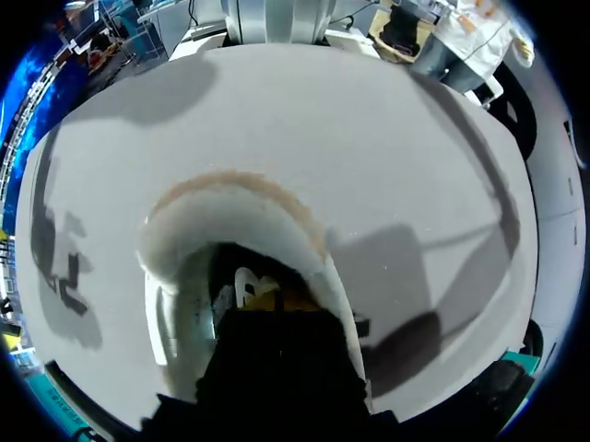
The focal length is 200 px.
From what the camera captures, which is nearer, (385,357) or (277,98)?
(385,357)

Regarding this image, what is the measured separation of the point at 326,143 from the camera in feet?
0.557

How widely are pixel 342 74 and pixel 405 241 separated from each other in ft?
0.701

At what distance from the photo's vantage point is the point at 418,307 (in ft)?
0.489

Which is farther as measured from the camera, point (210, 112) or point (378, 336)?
point (210, 112)

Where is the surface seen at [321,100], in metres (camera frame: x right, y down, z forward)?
(0.035, -0.128, 0.179)

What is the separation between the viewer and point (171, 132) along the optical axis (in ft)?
0.531

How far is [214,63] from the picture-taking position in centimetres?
18.3

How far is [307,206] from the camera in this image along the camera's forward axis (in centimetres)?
15.8

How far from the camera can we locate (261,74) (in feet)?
0.597

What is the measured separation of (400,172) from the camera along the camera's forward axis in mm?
171

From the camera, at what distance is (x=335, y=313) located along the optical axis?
82 mm

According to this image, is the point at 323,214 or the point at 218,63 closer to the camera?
the point at 323,214

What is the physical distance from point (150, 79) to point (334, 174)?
0.967ft

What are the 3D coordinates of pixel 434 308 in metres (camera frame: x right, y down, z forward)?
(0.157, 0.095, 0.149)

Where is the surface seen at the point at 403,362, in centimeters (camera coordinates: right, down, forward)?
(12.2, 15.0, 13.8)

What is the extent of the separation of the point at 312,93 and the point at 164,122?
0.545 ft

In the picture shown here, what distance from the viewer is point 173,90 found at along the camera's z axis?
6.76 inches

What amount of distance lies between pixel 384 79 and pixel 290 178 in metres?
0.216

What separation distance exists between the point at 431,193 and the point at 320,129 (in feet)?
0.458

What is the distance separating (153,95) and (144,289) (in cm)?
23.5
